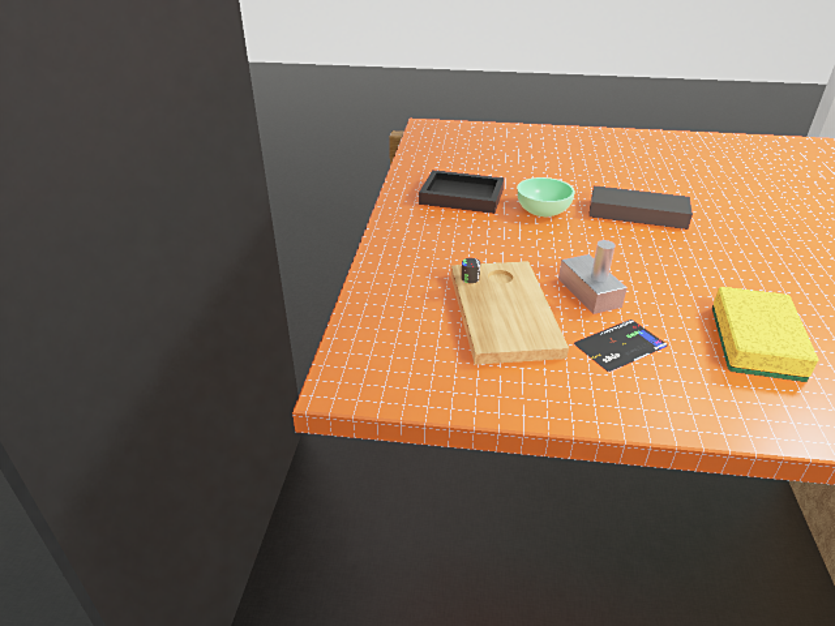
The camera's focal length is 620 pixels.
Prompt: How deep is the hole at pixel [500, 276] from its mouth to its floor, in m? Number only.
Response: 0.006

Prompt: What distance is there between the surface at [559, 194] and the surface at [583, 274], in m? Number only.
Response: 0.241

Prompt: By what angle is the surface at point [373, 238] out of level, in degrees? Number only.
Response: 0

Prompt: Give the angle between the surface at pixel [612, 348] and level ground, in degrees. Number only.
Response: 0

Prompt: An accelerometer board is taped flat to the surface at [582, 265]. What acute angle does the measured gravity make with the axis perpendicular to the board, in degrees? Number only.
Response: 0

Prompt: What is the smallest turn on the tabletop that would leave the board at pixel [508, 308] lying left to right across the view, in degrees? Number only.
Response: 84

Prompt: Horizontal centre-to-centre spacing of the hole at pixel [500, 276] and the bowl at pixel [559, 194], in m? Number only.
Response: 0.220

